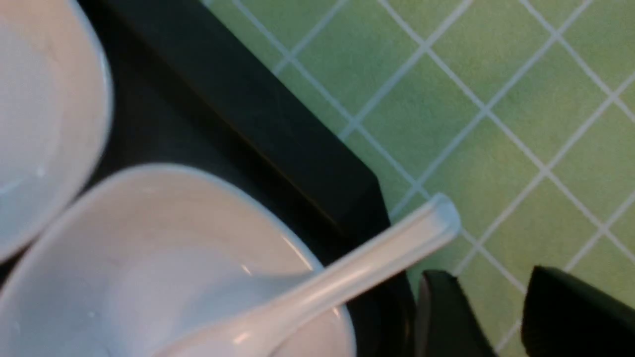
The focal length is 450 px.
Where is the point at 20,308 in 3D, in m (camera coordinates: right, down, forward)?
(-0.114, 0.045, 0.168)

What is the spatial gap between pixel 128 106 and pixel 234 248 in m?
0.076

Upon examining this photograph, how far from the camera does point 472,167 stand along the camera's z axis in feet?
0.698

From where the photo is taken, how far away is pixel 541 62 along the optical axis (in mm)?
214

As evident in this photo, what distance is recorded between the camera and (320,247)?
19.4 centimetres

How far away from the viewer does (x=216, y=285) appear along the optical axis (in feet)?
0.622

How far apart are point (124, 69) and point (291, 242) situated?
0.344 ft

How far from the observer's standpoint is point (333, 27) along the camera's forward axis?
0.208 m

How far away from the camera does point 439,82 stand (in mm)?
212

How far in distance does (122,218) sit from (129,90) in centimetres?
5.6

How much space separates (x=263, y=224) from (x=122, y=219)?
0.056 m

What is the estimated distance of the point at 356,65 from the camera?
0.209 meters

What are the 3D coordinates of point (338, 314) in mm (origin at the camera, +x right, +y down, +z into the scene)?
(5, 50, 175)

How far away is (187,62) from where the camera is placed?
7.08 inches

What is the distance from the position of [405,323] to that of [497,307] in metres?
0.046

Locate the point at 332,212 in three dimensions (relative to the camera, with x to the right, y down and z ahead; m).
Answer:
(0.003, 0.010, 0.177)

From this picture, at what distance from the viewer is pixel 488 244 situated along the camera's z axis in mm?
213

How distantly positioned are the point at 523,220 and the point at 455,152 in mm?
45
